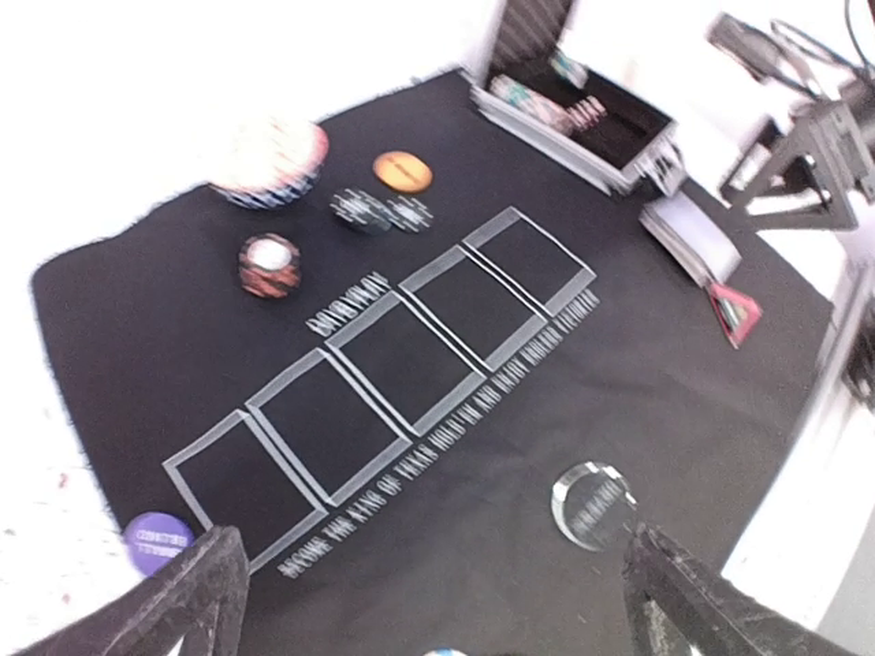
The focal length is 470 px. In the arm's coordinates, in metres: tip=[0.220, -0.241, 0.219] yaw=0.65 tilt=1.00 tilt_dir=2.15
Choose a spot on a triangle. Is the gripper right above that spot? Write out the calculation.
Triangle: at (740, 313)
Going straight down, the gripper lands at: (400, 571)
Error right in the image ≈ 0.331 m
Error up in the image ≈ 0.212 m
Image right, in the arm's axes = (cos(yaw), sin(yaw)) = (cos(0.65), sin(0.65)) = (0.796, 0.605)
Image up, in the arm's axes = (-sin(yaw), cos(yaw)) = (-0.605, 0.796)
Move = error right × image right + error up × image up = 0.331 × (0.796, 0.605) + 0.212 × (-0.605, 0.796) = (0.135, 0.369) m
Target = tip + move = (0.220, -0.241) + (0.135, 0.369) = (0.355, 0.128) m
Distance to move = √(0.135² + 0.369²) = 0.393 m
Lined up (within 0.02 m)? 0.393 ≥ 0.02, so no
